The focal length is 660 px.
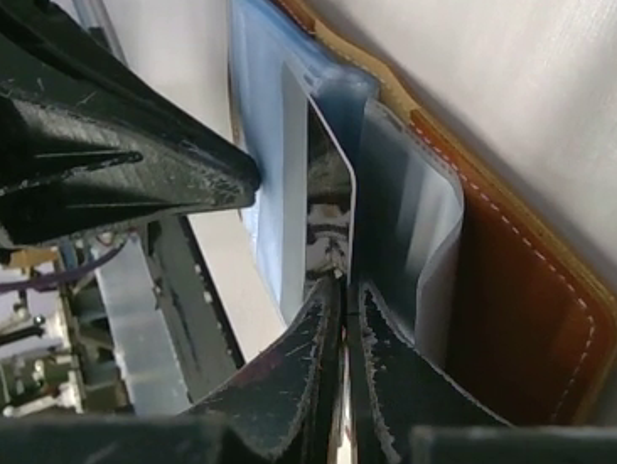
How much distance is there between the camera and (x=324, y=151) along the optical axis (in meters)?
0.15

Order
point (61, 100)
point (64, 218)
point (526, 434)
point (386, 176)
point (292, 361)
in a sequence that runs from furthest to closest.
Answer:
point (64, 218) > point (61, 100) > point (386, 176) > point (292, 361) > point (526, 434)

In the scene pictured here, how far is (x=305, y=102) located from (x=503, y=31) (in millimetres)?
58

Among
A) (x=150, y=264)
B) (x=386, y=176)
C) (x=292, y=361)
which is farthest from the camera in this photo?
(x=150, y=264)

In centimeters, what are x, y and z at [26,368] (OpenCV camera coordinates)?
(-144.6, 69.9, 354.9)

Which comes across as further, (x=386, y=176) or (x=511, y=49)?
(x=386, y=176)

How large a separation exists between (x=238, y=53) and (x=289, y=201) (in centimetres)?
4.9

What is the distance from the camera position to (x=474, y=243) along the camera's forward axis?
0.388ft

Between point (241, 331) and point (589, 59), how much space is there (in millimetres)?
239

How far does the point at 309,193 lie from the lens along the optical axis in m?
0.16

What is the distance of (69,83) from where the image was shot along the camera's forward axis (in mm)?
189

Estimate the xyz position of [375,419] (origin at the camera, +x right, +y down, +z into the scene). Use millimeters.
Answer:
(8, 21, 75)

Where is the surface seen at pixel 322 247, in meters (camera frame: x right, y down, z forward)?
(0.004, 0.004, 0.165)

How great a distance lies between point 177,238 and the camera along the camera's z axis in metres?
0.39

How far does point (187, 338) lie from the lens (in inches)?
15.97

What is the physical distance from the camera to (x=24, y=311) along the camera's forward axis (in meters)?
3.06

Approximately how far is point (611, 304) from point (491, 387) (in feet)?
0.12

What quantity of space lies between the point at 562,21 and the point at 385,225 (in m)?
0.06

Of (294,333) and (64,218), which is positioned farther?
(64,218)

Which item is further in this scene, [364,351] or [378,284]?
[378,284]

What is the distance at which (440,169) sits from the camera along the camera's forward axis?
0.389ft

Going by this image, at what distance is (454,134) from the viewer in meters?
0.12
